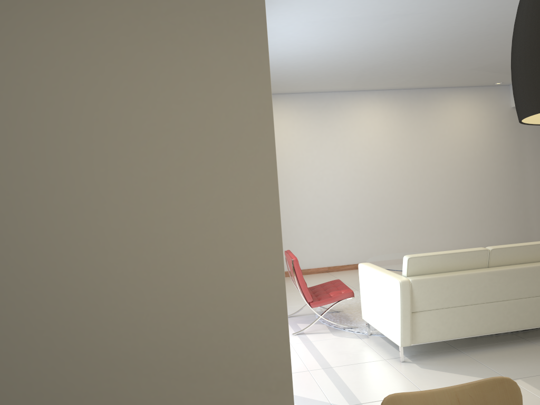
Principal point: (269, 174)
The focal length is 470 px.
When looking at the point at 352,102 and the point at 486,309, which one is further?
the point at 352,102

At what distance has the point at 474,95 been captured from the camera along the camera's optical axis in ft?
29.0

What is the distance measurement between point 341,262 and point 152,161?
21.8 feet

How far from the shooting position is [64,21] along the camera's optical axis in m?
2.05

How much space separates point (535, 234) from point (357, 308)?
514 cm

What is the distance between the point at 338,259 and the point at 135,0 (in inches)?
269

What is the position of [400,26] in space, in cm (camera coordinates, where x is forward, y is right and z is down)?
(495, 138, -158)

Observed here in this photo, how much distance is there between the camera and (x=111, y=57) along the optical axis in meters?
2.08

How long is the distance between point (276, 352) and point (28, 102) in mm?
1569

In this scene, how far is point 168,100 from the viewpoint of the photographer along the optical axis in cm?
212

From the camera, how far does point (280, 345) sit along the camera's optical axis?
217 cm

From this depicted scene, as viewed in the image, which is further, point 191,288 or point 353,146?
point 353,146

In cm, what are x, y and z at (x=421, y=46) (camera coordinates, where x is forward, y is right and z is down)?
(579, 188, -160)

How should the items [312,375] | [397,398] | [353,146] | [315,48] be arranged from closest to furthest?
[397,398] < [312,375] < [315,48] < [353,146]

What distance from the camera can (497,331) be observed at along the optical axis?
4.17 m

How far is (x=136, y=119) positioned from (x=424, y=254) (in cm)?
288

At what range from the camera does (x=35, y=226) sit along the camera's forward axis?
6.57ft

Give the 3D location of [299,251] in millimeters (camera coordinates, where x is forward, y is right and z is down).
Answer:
(8147, 511, 1342)

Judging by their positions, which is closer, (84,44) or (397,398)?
(397,398)

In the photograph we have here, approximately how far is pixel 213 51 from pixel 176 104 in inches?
11.9

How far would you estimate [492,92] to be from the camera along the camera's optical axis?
29.2 feet

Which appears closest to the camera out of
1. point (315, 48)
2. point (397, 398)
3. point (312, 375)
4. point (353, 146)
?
point (397, 398)

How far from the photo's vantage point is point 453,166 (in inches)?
343
